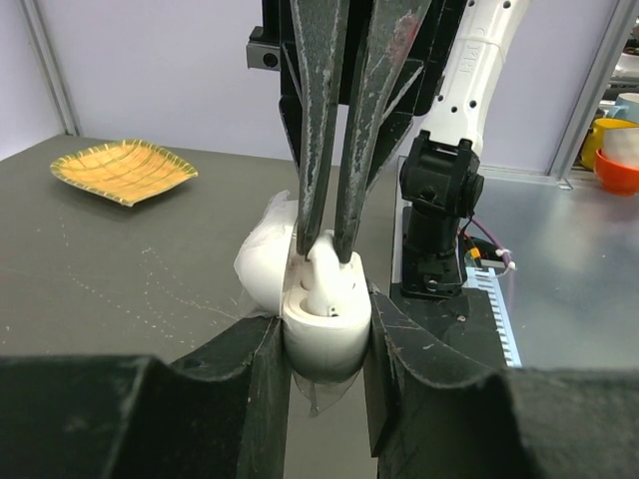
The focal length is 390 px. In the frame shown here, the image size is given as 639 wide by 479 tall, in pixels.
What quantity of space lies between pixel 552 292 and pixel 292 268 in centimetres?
45.7

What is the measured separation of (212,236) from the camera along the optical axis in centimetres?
53.2

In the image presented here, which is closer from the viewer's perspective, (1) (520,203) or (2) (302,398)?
(2) (302,398)

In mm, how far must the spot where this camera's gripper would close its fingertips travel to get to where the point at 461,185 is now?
310

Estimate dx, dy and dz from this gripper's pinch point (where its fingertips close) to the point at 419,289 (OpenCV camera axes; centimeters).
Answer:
(10.8, 3.8, 29.6)

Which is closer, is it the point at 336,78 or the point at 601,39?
the point at 336,78

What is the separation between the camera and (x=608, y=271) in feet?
1.657

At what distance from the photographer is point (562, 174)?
2.400 ft

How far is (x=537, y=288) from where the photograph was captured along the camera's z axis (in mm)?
472

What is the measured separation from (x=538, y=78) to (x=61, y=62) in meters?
0.920

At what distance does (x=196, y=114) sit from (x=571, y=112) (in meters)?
0.710

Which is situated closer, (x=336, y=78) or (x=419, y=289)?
(x=336, y=78)

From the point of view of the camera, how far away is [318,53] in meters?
0.099

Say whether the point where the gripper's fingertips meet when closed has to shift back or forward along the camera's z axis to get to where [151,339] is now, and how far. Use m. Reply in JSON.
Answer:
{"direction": "forward", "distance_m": 0.233}

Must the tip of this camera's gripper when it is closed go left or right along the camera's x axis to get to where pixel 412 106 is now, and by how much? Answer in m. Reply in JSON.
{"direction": "right", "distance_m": 0.034}

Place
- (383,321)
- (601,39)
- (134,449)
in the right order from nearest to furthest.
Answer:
1. (134,449)
2. (383,321)
3. (601,39)

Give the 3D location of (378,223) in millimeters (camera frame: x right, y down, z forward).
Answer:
(80, -25, 579)

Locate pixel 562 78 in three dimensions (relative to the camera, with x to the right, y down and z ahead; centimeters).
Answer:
(40.5, -27.6, 65.7)

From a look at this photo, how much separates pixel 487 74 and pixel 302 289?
38.9 centimetres

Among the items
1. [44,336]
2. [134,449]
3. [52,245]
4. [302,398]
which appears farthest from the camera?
[52,245]

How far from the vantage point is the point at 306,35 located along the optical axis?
3.91 inches

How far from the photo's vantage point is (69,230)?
1.730 ft

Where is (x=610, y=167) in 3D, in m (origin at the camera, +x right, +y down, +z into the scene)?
(0.501, -0.128, 0.675)

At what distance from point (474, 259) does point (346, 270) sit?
1.464 feet

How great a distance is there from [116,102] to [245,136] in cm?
28.7

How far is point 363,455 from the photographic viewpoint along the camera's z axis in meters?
0.300

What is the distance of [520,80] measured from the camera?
67.0 centimetres
